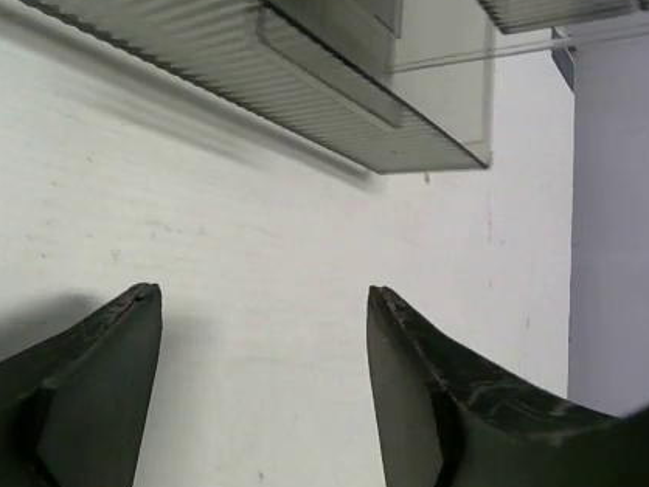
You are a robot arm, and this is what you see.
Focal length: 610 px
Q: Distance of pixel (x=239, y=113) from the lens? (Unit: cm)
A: ~21 cm
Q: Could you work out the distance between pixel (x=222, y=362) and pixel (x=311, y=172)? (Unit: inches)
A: ~3 in
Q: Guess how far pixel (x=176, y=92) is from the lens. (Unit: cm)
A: ~18 cm
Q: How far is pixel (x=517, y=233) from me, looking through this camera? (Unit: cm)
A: ~49 cm
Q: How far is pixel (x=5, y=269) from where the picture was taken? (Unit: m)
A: ~0.14 m
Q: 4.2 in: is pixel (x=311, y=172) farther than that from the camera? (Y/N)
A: Y
